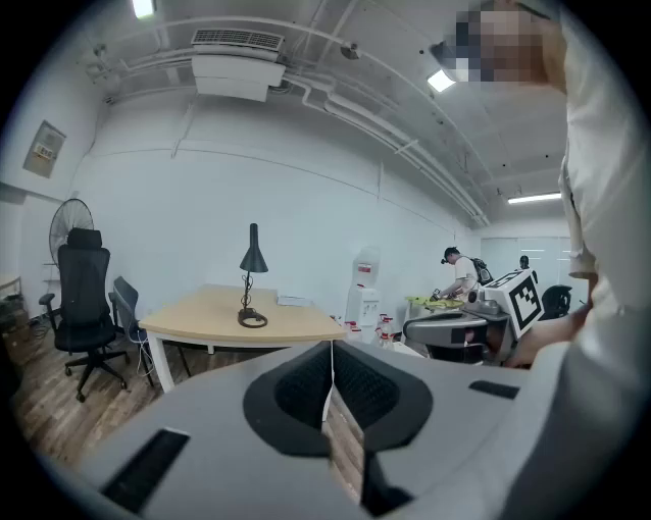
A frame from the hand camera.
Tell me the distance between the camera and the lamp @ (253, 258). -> ~0.72 m
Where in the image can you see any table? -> (199, 316)
